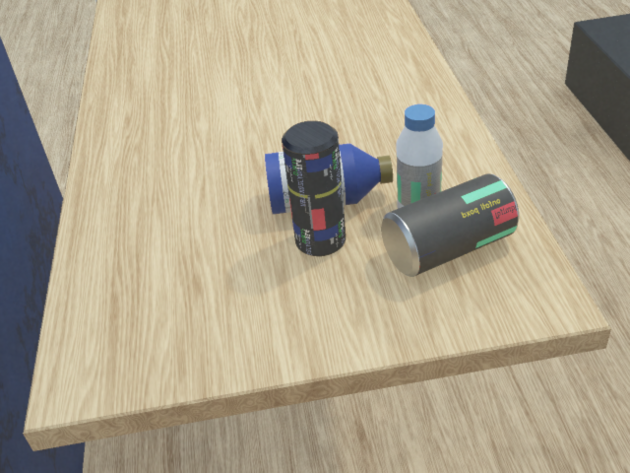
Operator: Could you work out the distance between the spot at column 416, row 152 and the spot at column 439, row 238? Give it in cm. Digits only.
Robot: 9.8
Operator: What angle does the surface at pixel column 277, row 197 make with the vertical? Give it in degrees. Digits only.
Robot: 9
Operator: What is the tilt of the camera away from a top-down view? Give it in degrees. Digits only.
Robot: 49
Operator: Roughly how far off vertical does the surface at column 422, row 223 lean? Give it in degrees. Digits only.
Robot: 65
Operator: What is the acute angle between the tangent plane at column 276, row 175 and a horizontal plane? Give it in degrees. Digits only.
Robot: 40
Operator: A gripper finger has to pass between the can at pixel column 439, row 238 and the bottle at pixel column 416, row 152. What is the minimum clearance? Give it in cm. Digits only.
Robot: 1.7
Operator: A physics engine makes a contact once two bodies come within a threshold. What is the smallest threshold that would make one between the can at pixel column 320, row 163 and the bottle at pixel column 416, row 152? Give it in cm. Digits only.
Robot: 6.7
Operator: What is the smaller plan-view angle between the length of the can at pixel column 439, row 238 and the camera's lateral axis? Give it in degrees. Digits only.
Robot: 27
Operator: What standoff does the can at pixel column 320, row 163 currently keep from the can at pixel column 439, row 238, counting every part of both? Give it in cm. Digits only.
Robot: 4.0
